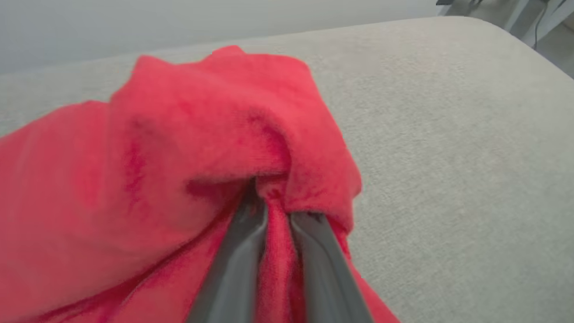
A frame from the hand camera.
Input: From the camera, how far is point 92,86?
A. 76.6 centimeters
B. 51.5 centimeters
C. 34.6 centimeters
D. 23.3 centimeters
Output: D
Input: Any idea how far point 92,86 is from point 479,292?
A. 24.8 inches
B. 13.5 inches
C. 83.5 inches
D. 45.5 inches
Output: B
